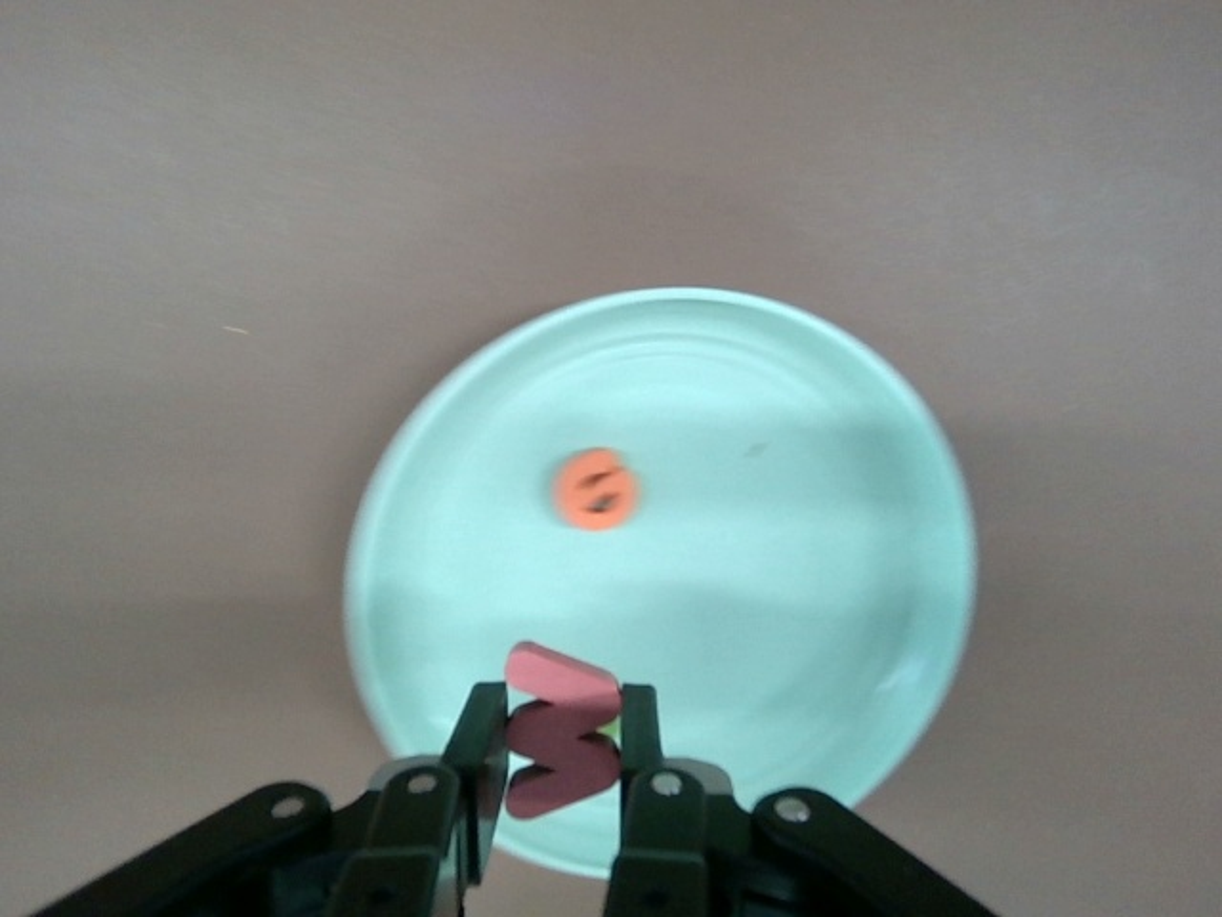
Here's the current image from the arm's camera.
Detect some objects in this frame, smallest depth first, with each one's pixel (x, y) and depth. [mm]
1. orange round toy: [594, 490], 241 mm
2. turquoise plate: [791, 577], 259 mm

